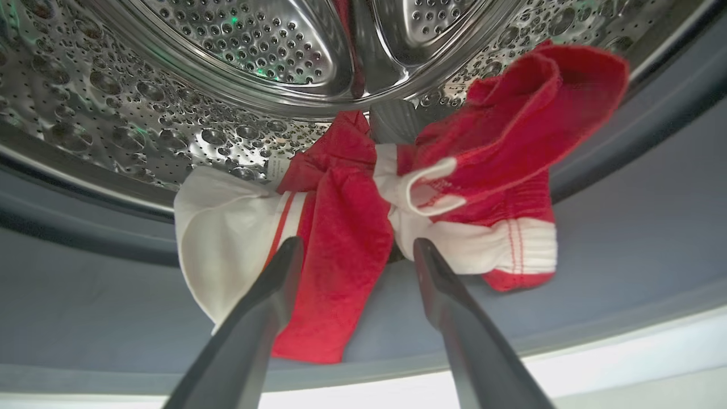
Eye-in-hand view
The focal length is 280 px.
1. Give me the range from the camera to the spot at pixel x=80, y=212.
5.0 in
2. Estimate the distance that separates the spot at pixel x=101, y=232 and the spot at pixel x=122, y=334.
2.1 in
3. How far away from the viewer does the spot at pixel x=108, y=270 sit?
4.7 in
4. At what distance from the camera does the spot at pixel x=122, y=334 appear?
4.2 in
